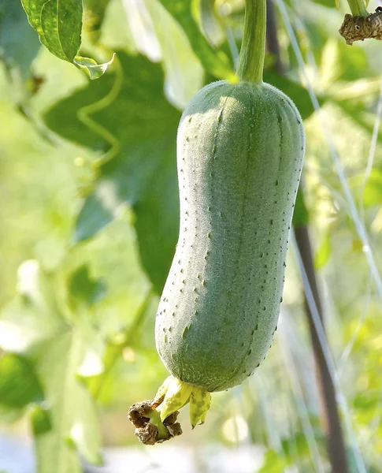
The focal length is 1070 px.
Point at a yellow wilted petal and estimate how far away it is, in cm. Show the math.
Pixel: (175, 397)
Edge pixels: (161, 419), (184, 382)
Apparent size = sqrt((184 - 161)**2 + (419 - 382)**2) = 44 px
Actual size ~ 2.4 cm
Distance = focal length * actual size / apparent size = 1070 * 2.4 / 44 = 58.4 cm
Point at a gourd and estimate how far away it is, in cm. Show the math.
Pixel: (231, 232)
Edge pixels: (207, 389), (252, 83)
Apparent size = sqrt((252 - 207)**2 + (389 - 83)**2) = 309 px
Actual size ~ 16.6 cm
Distance = focal length * actual size / apparent size = 1070 * 16.6 / 309 = 57.5 cm
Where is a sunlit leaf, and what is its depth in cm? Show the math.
Pixel: (133, 164)
Edge pixels: (119, 53), (157, 289)
Apparent size = sqrt((157 - 119)**2 + (289 - 53)**2) = 239 px
Actual size ~ 18.8 cm
Distance = focal length * actual size / apparent size = 1070 * 18.8 / 239 = 84.2 cm
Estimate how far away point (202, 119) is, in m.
0.580
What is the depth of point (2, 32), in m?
0.681
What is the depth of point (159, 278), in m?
0.821
